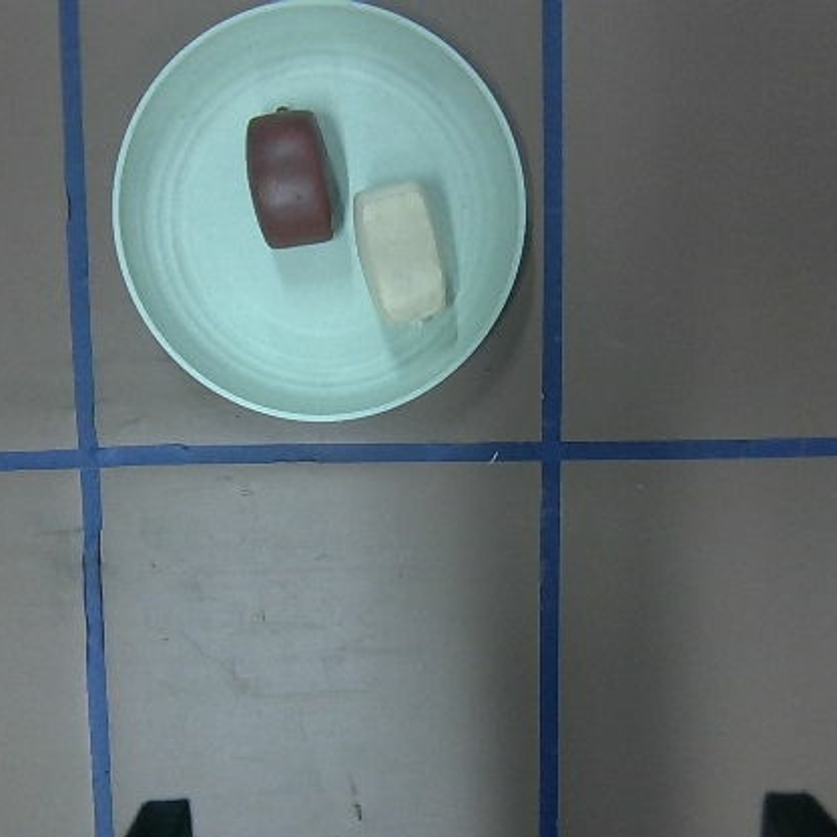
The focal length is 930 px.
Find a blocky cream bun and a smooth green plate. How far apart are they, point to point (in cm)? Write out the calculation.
Blocky cream bun: at (404, 249), depth ≈ 43.2 cm
Smooth green plate: at (183, 302), depth ≈ 47.1 cm
Offset across the image ≈ 11.3 cm
Depth offset = 47.1 − 43.2 = 3.9 cm
Distance = √(offset across the image² + depth offset²) = √(11.3² + 3.9²) = 12.0 cm
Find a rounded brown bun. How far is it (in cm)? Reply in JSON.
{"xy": [290, 179], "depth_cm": 43.0}
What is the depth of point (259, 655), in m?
0.498
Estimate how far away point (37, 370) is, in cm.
48.3
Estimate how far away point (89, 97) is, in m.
0.468
